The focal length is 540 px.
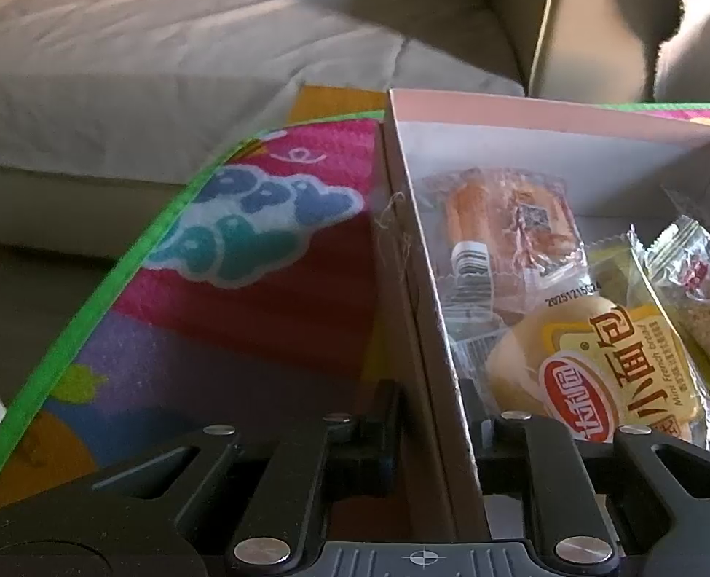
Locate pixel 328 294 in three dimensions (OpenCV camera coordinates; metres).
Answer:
(-0.011, 0.003, 0.225)

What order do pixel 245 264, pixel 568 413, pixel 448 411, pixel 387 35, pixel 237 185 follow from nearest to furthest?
1. pixel 448 411
2. pixel 568 413
3. pixel 245 264
4. pixel 237 185
5. pixel 387 35

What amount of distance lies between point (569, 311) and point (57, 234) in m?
0.898

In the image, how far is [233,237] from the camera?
0.246 meters

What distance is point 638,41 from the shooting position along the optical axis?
1.836 feet

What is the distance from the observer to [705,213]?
0.246 m

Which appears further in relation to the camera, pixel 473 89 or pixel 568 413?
pixel 473 89

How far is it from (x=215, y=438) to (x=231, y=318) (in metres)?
0.125

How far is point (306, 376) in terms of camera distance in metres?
0.196

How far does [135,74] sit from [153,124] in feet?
0.242

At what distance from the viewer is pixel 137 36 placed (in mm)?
678

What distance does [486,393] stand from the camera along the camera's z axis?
157mm

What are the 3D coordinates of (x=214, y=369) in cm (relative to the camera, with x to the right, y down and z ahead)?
(-5.1, 2.9, 19.2)

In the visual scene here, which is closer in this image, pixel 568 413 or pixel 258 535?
pixel 258 535

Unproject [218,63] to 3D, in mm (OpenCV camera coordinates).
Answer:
(-181, -282, 641)

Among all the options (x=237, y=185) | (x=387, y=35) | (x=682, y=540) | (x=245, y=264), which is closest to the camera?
(x=682, y=540)

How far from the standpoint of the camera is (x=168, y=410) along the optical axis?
0.176m

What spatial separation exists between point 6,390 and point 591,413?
85.9 centimetres

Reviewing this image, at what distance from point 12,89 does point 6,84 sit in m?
0.015

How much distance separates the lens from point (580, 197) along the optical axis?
248 mm

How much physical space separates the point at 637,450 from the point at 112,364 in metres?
0.173

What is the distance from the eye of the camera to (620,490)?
0.255 feet

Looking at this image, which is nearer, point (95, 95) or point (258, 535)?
point (258, 535)
